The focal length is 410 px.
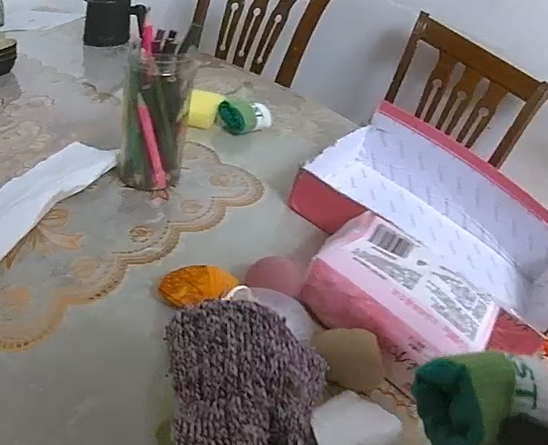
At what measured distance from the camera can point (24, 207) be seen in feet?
1.01

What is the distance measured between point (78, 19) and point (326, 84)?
818mm

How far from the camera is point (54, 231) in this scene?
0.32 metres

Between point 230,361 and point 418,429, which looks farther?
point 418,429

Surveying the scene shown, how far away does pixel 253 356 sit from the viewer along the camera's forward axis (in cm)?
10.6

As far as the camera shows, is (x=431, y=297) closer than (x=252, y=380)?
No

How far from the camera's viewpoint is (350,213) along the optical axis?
0.37 metres

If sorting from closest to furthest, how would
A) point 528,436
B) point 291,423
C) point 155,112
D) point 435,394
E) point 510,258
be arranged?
point 291,423, point 528,436, point 435,394, point 155,112, point 510,258

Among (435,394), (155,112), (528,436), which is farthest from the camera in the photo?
(155,112)

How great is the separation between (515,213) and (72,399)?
47.2cm

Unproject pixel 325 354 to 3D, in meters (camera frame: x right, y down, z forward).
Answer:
(0.034, 0.085, 0.257)

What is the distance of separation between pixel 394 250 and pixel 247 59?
3.340ft

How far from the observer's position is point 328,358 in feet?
0.84

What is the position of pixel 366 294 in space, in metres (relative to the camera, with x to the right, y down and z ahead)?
(0.063, 0.047, 0.272)

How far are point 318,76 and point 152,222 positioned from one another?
1.18 metres

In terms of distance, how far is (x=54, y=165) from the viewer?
378 millimetres

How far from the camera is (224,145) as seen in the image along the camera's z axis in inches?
18.75

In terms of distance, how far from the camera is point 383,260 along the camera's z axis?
306mm

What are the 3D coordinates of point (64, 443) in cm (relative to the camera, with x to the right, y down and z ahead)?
(-12.2, 12.2, 19.0)

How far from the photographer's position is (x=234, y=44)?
118.4 centimetres

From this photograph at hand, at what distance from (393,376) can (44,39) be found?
867 mm

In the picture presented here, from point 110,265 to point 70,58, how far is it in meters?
0.52
